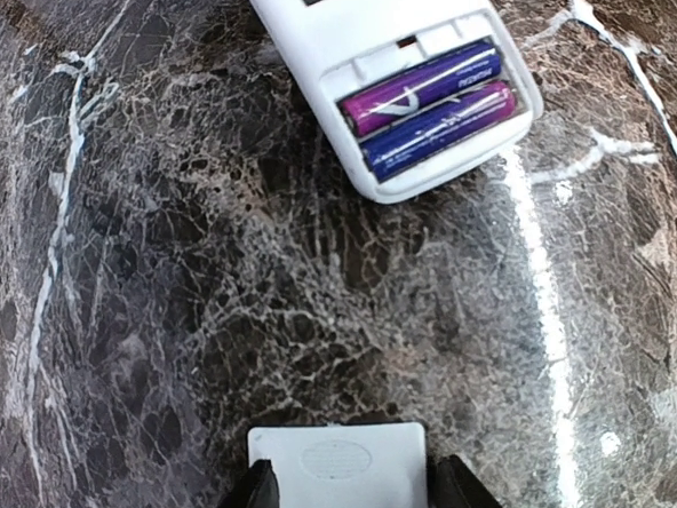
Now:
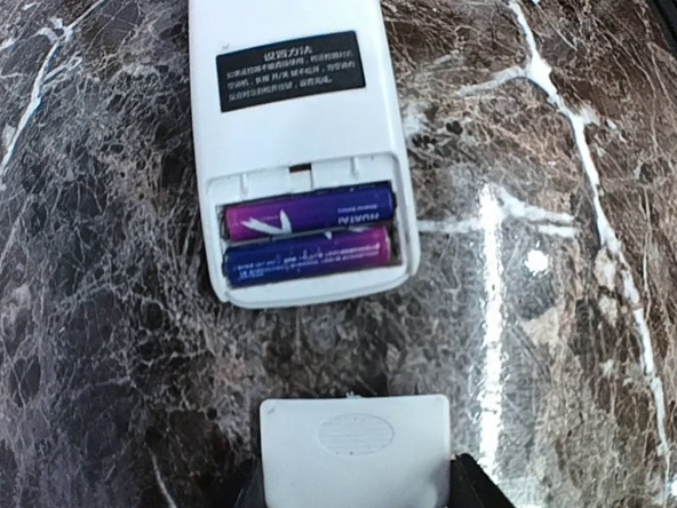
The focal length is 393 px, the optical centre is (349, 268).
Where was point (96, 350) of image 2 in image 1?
[244, 381]
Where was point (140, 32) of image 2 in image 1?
[177, 42]
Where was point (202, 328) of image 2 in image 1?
[362, 326]
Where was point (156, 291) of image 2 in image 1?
[298, 301]
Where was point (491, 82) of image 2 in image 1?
[549, 29]
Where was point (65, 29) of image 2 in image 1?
[85, 59]
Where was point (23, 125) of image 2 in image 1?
[72, 167]
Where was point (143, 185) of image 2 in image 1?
[246, 195]
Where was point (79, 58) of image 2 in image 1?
[115, 84]
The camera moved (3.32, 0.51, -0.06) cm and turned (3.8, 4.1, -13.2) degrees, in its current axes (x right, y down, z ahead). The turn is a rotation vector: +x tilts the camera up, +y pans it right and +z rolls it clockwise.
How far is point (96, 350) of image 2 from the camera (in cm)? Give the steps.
Same point in image 1: (244, 381)
Lens distortion: too large to triangulate
Depth by eye ~ 10.2 cm
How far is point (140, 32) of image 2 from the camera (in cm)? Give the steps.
Same point in image 1: (177, 42)
Lens distortion: too large to triangulate
Depth by eye ~ 13.1 cm
